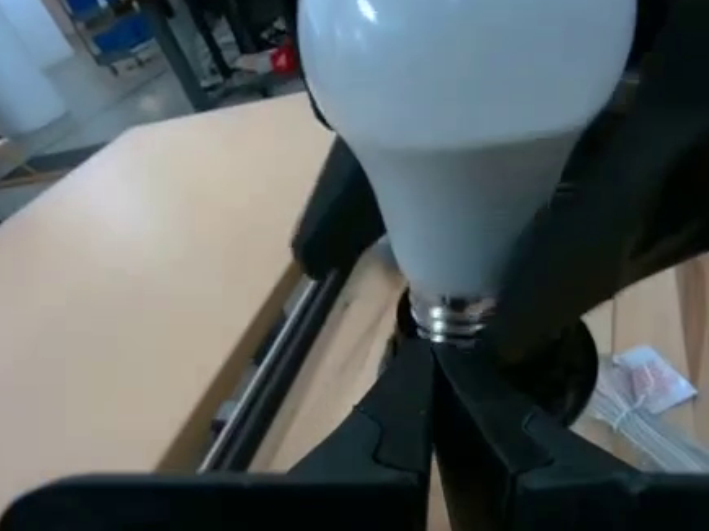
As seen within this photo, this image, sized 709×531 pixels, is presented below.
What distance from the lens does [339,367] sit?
434 mm

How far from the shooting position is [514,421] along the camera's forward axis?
69 mm

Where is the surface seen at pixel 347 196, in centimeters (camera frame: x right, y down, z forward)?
(-0.1, -1.5, 11.7)

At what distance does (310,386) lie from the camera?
1.407 feet

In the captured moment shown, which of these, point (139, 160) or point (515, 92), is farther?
point (139, 160)

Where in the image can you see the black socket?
(568, 370)

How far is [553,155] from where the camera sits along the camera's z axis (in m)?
0.089

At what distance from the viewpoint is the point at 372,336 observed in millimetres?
451

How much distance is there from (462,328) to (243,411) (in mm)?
334

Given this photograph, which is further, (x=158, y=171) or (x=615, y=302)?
(x=158, y=171)

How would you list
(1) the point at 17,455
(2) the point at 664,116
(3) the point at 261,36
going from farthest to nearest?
(3) the point at 261,36, (1) the point at 17,455, (2) the point at 664,116

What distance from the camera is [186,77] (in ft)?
8.819

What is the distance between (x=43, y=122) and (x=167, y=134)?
441.0 cm

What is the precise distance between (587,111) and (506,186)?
18mm

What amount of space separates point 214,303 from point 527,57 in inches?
20.40

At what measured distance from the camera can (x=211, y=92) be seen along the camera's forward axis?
2982 mm

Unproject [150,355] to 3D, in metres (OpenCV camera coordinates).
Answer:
(-0.199, 0.089, 0.525)

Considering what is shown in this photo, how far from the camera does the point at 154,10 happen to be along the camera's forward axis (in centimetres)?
253.5
